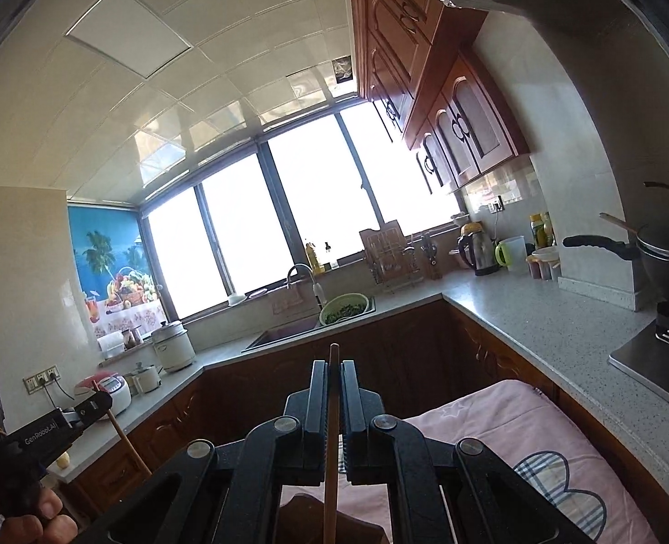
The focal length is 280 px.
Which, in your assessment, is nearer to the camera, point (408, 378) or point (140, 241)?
point (408, 378)

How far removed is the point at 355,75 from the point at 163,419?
239.6 centimetres

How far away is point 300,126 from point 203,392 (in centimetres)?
205.7

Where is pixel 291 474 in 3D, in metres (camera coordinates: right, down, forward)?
(-0.011, 0.053, 0.060)

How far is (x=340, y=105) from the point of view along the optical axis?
78.58 inches

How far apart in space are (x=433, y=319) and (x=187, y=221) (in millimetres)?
2152

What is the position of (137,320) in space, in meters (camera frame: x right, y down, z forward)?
(-1.603, 0.358, 1.852)

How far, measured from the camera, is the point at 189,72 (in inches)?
40.45

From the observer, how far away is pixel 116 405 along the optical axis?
94.0 centimetres

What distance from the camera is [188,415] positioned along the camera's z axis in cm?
121.5

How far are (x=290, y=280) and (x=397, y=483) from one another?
6.821ft

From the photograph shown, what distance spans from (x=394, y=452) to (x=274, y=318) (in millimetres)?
2024

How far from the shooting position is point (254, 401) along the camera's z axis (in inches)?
58.84

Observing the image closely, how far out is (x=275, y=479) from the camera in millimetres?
53

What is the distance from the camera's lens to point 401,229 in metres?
1.858

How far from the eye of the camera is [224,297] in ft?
7.436

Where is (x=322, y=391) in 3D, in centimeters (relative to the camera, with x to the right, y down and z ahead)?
(-0.4, 4.1, 9.1)

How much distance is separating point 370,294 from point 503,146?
130.0 cm

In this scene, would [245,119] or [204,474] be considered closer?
[204,474]

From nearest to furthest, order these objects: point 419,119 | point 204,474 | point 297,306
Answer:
point 204,474
point 419,119
point 297,306

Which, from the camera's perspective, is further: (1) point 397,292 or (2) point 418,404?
(1) point 397,292

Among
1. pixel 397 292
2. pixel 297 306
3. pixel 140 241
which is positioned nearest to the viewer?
pixel 397 292

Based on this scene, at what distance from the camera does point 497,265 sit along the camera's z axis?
50.84 inches
